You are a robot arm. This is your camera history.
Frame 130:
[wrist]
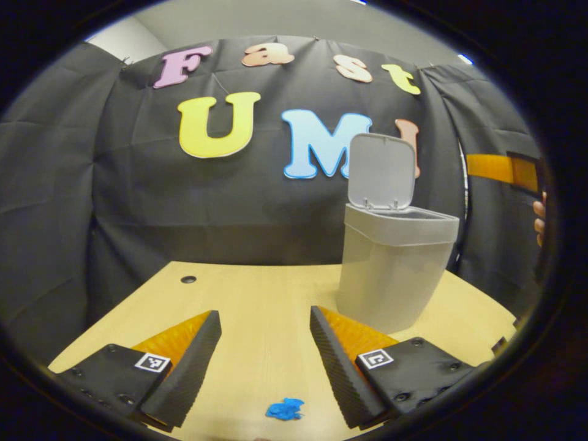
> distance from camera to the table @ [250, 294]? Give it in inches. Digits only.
21.5
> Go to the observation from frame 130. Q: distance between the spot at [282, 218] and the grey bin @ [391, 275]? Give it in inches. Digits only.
20.6
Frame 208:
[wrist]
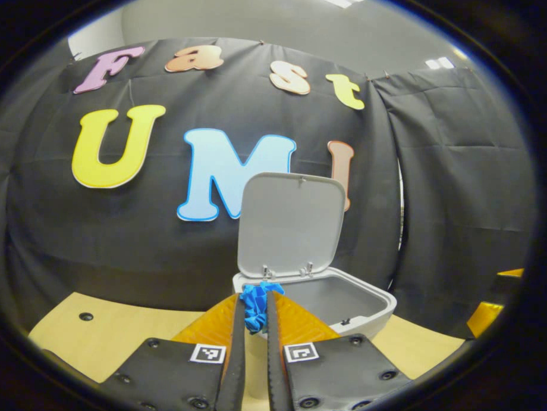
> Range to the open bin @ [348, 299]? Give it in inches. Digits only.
12.9
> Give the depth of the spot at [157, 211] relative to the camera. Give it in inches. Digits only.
20.1
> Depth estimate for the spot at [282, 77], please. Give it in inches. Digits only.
28.5
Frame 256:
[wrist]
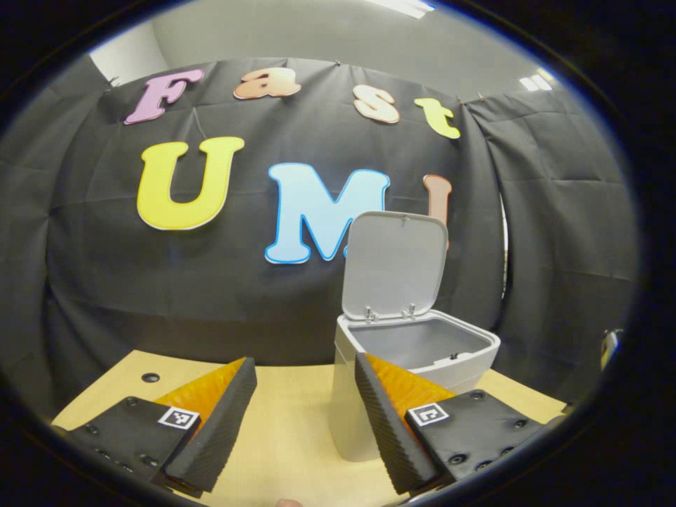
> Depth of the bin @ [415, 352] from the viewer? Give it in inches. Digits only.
18.1
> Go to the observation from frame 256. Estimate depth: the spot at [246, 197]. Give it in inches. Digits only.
24.1
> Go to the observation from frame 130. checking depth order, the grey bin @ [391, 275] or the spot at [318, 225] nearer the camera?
grey bin @ [391, 275]
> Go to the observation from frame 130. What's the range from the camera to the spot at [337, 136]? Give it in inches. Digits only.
30.5
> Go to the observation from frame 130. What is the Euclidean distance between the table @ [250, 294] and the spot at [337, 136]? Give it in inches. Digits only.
30.6
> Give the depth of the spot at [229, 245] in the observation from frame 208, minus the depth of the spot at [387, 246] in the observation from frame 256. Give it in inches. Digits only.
6.6
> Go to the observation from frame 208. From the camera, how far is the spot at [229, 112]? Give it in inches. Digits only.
24.8
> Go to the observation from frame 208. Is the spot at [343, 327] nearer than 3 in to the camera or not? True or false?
False.
